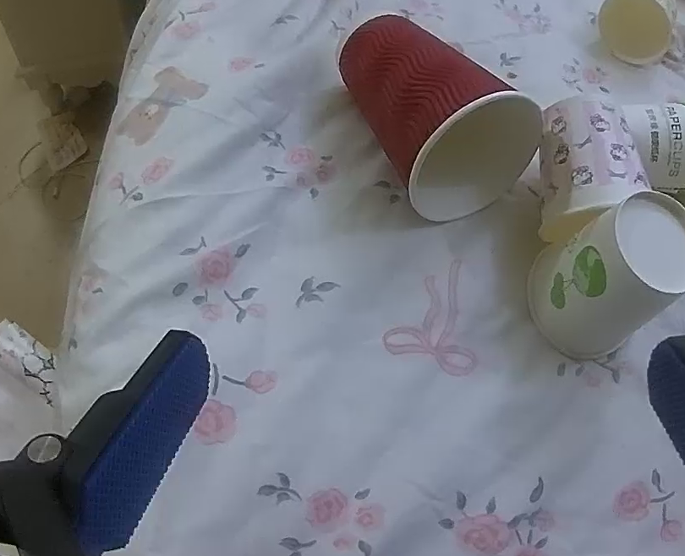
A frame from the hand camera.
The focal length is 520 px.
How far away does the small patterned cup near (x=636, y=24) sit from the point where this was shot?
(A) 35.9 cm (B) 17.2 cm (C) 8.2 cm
A
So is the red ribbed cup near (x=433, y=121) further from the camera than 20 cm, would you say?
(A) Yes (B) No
A
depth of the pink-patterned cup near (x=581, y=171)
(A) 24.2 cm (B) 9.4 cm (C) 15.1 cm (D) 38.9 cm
A
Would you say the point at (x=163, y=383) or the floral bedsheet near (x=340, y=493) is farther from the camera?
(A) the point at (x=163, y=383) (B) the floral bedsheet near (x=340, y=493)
B
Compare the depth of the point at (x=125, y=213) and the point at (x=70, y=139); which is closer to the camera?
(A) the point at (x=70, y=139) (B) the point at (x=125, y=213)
B
